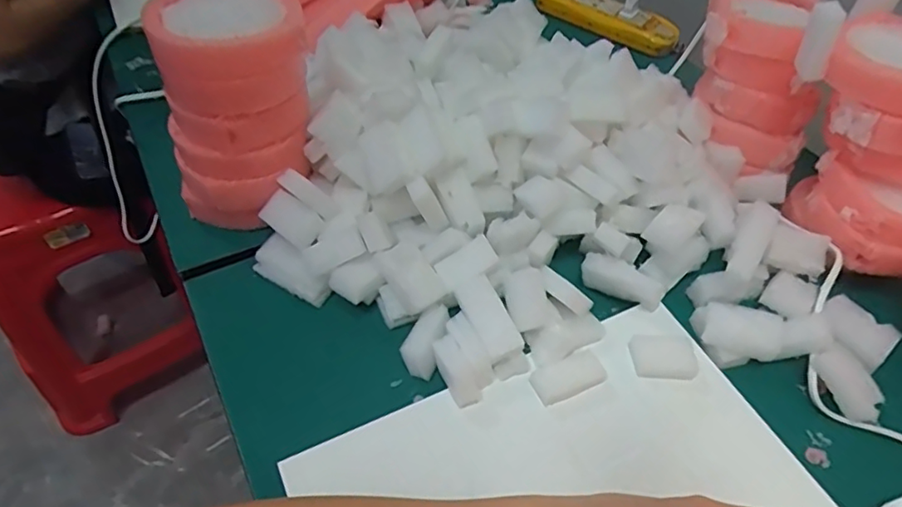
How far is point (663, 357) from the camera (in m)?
0.401
